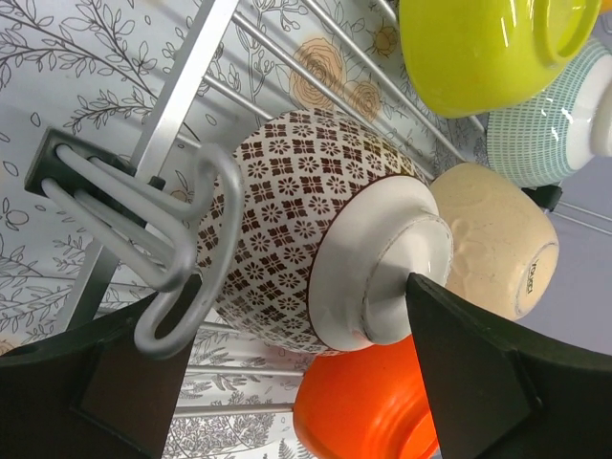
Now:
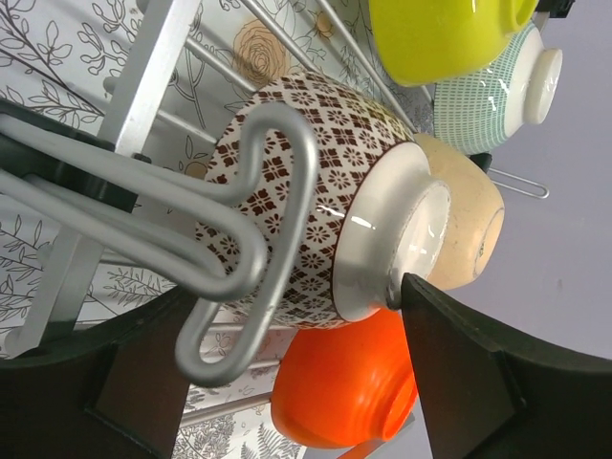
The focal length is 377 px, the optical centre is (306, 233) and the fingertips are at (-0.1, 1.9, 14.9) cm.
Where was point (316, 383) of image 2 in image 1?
[336, 400]
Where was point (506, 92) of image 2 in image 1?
[569, 122]
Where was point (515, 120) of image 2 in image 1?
[582, 152]
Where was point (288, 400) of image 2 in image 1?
[308, 413]
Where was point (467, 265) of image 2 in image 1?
[506, 300]
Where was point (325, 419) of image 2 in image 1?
[341, 438]
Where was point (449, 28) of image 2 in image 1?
[483, 61]
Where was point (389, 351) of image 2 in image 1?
[414, 378]
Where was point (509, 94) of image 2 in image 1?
[572, 124]
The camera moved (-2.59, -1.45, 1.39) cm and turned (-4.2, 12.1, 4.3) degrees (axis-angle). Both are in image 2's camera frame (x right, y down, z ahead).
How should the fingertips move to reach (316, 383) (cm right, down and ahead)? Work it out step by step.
In image 1: (336, 400)
Lens distortion: small
With the camera's turn undone = (336, 400) rotated by (4.2, -12.1, -4.3) degrees = (268, 369)
Disparity in x = 268 − 316 = -48 px
Pixels from centre = 268 − 306 = -38 px
Depth = (focal length × move right − pixels from centre × move ahead) ÷ disparity = (377 × (-2.59) − (-38) × 1.39) ÷ (-48) = (-976.43 − (-52.82)) ÷ (-48) = -923.61 ÷ (-48) = 19.2 cm
Right of the camera = (x − centre x) × depth ÷ focal length = (316 − 306) × 19.2 ÷ 377 = 0.5 cm
Down from the camera = (y − centre y) × depth ÷ focal length = (383 − 233) × 19.2 ÷ 377 = 7.6 cm
From the fingertips = (right, down, depth) − fingertips = (0.5, 7.6, 19.2) − (-0.1, 1.9, 14.9) = (0.6, 5.7, 4.3) cm
Between the fingers? no
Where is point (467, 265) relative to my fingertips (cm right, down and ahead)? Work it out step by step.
In image 1: (506, 300)
Lens distortion: small
With the camera's turn undone = (506, 300) rotated by (4.2, -12.1, -4.3) degrees = (415, 256)
Disparity in x = 415 − 467 = -52 px
Pixels from centre = 415 − 306 = 109 px
Depth = (focal length × move right − pixels from centre × move ahead) ÷ disparity = (377 × (-2.59) − 109 × 1.39) ÷ (-52) = (-976.43 − 151.51) ÷ (-52) = -1127.94 ÷ (-52) = 21.7 cm
Right of the camera = (x − centre x) × depth ÷ focal length = (467 − 306) × 21.7 ÷ 377 = 9.3 cm
Down from the camera = (y − centre y) × depth ÷ focal length = (265 − 233) × 21.7 ÷ 377 = 1.8 cm
From the fingertips = (right, down, depth) − fingertips = (9.3, 1.8, 21.7) − (-0.1, 1.9, 14.9) = (9.4, -0.1, 6.8) cm
Between the fingers? no
